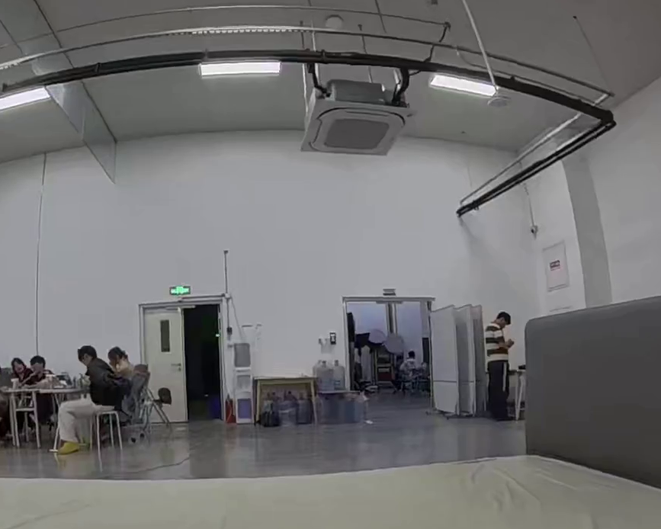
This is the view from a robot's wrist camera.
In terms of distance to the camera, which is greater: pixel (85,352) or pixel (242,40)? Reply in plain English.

Ranking pixel (85,352) and pixel (242,40) by depth, the farther comes out as pixel (242,40).

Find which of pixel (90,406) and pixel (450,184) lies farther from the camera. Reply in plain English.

Between pixel (90,406) and pixel (450,184), the greater distance from the camera belongs to pixel (450,184).

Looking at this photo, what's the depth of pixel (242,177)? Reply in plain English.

The distance between the lens and pixel (242,177) is 7.89 m.

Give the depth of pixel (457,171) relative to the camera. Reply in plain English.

The estimated depth of pixel (457,171) from the camera is 8.86 m.

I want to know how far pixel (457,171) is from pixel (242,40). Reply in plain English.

distance from pixel (457,171) to pixel (242,40) is roughly 5.09 m

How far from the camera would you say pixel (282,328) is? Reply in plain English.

Pixel (282,328) has a depth from the camera of 7.35 m.

